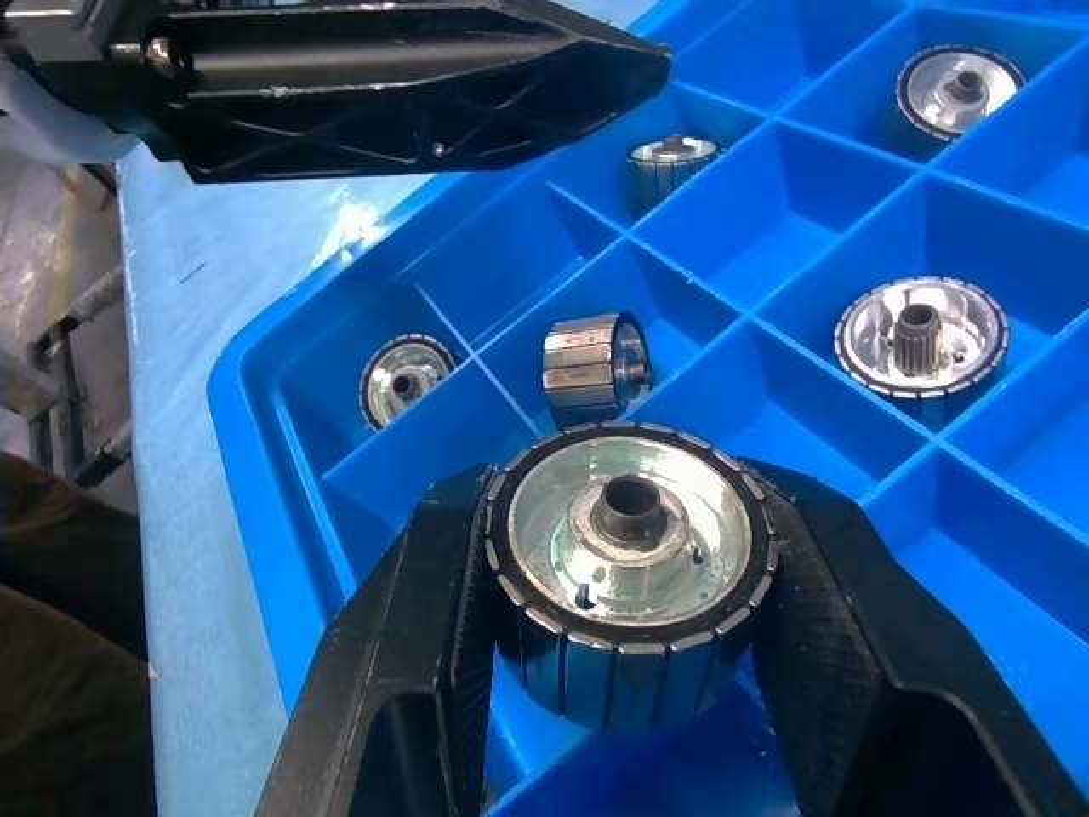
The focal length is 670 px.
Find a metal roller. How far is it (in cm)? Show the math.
Pixel: (630, 545)
Edge pixels: (613, 424), (655, 726)
Apparent size = √((655 - 613)² + (726 - 424)²) = 305 px
Physical size ≈ 3.9 cm
Depth = focal length × physical size / apparent size = 670 × 3.9 / 305 = 8.6 cm
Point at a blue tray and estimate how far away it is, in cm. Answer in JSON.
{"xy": [822, 205], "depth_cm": 19.8}
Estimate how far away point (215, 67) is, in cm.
10.8
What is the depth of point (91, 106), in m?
0.112
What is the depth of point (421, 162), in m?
0.125
